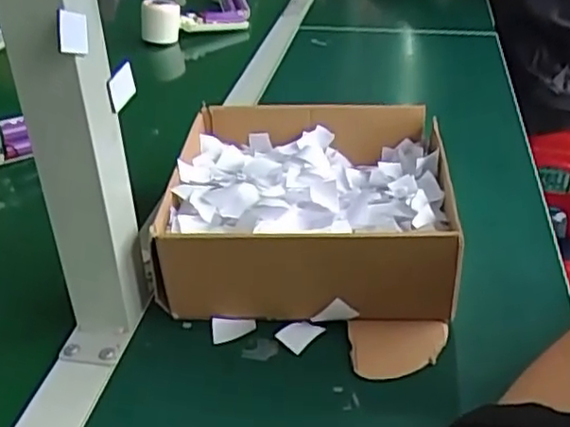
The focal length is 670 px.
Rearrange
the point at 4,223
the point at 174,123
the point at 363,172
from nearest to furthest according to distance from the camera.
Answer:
1. the point at 363,172
2. the point at 4,223
3. the point at 174,123

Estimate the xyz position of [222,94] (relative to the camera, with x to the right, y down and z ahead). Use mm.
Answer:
(-109, -208, 1164)

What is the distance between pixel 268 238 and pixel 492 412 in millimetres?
173

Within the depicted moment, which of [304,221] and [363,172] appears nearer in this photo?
[304,221]

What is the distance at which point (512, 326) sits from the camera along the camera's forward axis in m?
0.450

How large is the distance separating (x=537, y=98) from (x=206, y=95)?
60.8 cm

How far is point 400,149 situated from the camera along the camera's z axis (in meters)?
0.577

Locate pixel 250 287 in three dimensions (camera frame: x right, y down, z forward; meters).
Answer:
(-0.023, 0.050, 0.446)

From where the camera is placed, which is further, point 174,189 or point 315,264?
point 174,189

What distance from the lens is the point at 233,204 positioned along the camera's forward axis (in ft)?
1.536

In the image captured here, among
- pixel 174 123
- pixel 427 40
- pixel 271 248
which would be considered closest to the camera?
pixel 271 248

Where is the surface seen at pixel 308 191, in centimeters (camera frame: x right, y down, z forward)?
(1.7, -1.6, 48.8)

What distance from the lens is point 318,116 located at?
1.943ft

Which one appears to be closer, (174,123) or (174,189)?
(174,189)

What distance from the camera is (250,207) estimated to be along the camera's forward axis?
45.7 cm

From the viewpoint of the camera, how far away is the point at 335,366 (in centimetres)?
42.8

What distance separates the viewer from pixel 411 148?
0.564 m

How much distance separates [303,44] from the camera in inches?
38.20

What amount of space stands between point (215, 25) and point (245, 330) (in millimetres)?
697

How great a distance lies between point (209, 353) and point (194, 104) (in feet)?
2.492

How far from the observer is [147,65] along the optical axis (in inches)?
40.70

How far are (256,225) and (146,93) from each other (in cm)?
70.4

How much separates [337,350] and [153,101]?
30.67 inches
